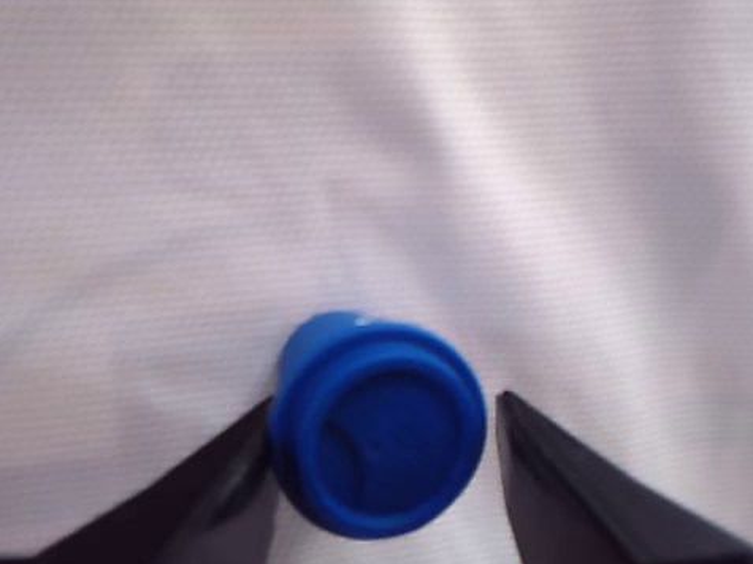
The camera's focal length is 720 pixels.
Width across the capsule, please. Give it in centimeters. 3.5 cm
how far the capsule at column 379, row 425 from the cloth at column 354, row 111
Give it in centimeters. 6.7 cm
How far does the camera sit from the capsule, in centimeters? 11.0 cm
Estimate depth: the cloth. Give it in centimeters. 14.8 cm
